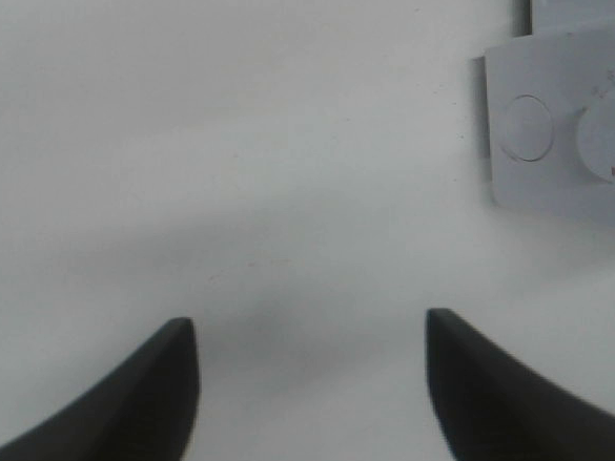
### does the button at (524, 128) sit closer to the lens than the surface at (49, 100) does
No.

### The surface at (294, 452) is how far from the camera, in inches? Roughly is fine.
12 inches.

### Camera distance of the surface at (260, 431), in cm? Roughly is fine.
30 centimeters.

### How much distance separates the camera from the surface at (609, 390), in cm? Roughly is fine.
42 centimeters.

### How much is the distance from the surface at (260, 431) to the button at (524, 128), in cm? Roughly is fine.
22 centimeters.

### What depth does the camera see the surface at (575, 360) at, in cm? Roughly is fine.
40 centimeters.

